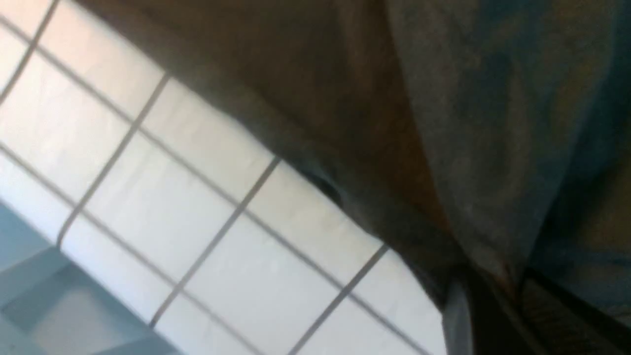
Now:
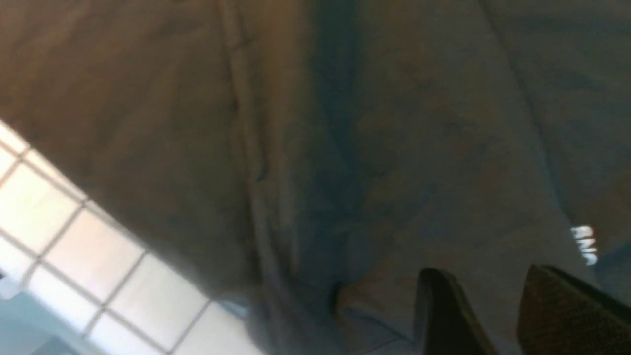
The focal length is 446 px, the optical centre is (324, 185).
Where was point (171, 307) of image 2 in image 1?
[172, 220]
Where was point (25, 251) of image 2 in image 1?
out of view
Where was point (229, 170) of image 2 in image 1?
out of view
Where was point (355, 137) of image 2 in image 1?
out of view
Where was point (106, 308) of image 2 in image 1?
[77, 212]
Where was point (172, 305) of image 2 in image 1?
[173, 218]
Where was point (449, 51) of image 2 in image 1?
out of view
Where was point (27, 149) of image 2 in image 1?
out of view
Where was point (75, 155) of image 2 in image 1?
out of view
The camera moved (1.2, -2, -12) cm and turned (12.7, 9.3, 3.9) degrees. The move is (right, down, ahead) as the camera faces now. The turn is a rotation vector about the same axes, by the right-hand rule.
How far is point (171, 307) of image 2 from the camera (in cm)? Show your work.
In image 1: (172, 220)
Lens distortion: small
Without the rotation = (172, 220) rotated by (-12.7, -9.3, -3.9) degrees = (82, 344)
Shift in x = 82 - 171 = -89 px
Pixels from centre = 82 - 324 = -242 px
Depth = (focal length * move right - pixels from centre * move ahead) / shift = (446 * 1.2 - (-242) * (-12)) / (-89) = (535.2 - 2904) / (-89) = -2368.8 / (-89) = 26.6 cm
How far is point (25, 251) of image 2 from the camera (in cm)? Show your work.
In image 1: out of view, so can't triangulate
Estimated depth: about 26.7 cm
